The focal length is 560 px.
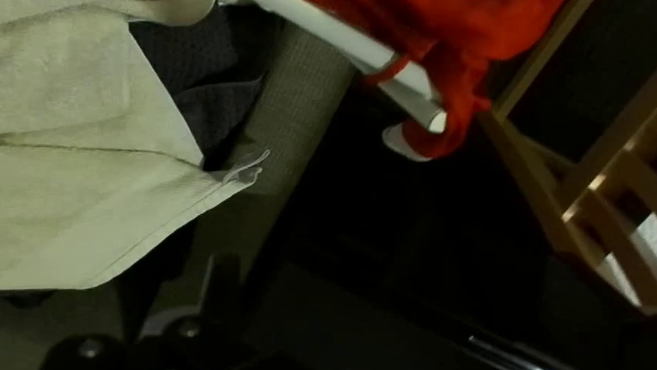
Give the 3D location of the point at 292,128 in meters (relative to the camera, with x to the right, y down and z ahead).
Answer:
(-0.049, -0.075, 0.748)

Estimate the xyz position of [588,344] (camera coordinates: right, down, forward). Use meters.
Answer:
(0.062, 0.038, 0.138)

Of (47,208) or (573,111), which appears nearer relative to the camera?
(47,208)

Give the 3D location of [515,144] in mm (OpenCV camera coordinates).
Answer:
(329, -70, 1030)

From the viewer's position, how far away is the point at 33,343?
0.803 m

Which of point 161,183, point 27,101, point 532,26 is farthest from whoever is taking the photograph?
point 161,183

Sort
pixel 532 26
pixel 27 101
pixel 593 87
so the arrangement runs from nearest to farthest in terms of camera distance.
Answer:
1. pixel 532 26
2. pixel 27 101
3. pixel 593 87

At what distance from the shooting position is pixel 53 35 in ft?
1.875

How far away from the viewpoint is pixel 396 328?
66.9 centimetres

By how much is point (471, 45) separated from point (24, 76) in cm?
46.1

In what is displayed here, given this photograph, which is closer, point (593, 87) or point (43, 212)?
point (43, 212)

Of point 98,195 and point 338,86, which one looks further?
point 338,86

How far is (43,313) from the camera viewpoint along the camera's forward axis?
82.7 cm

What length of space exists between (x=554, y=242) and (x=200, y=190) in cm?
48.7

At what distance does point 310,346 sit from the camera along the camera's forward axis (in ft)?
2.276

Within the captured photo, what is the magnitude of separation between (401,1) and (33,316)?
771 millimetres

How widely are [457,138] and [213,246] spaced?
0.526 m

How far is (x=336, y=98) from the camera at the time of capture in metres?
0.749

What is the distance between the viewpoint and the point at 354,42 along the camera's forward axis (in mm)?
327

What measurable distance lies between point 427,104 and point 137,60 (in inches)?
15.57

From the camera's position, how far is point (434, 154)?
374 millimetres

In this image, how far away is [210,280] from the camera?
0.134m

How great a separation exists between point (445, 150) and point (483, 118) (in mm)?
856
